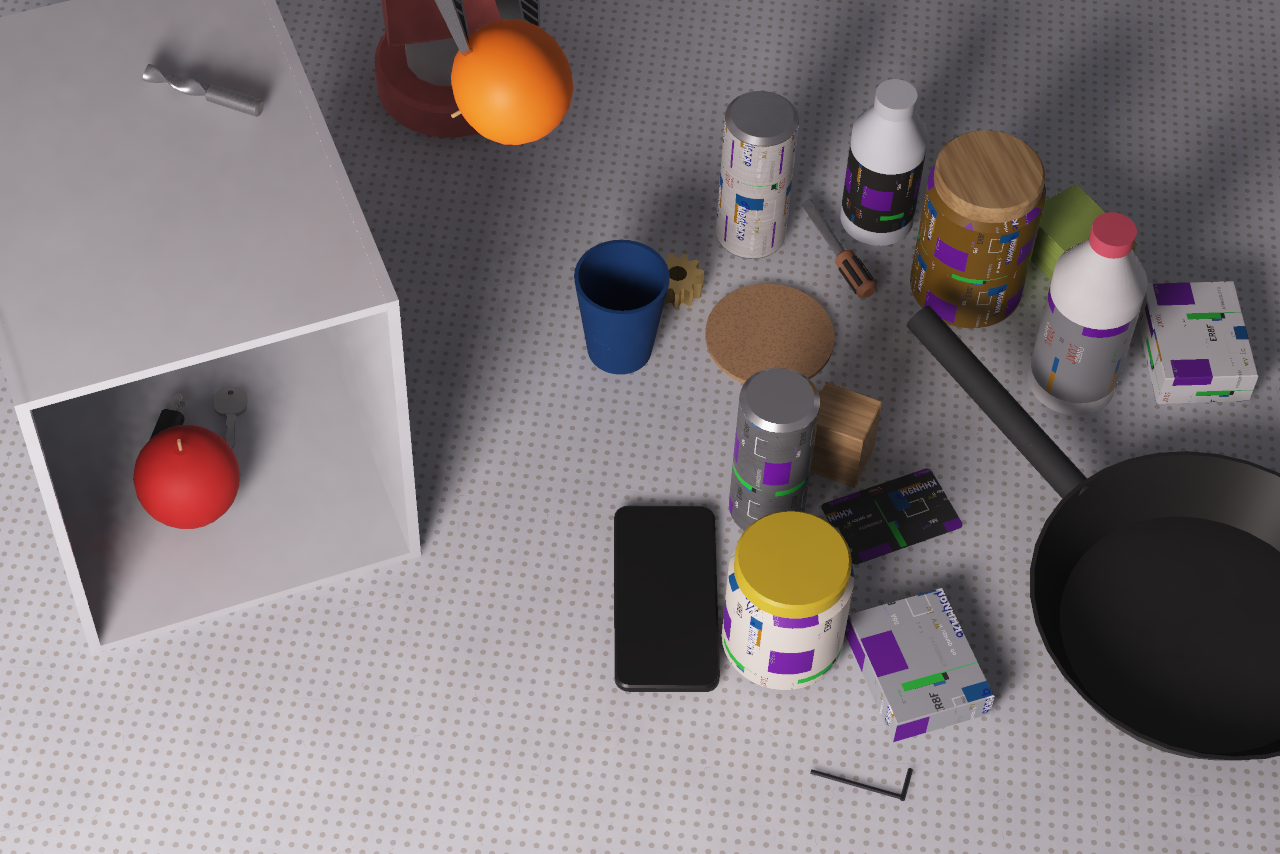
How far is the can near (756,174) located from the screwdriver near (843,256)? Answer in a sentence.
It comes to 0.11 m.
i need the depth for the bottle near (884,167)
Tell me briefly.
1.78 m, roughly.
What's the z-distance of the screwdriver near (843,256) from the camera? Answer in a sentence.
It's about 1.82 m away.
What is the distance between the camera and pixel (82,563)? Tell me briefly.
Maybe 1.66 m.
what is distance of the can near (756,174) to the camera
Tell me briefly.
Depth: 1.76 m.
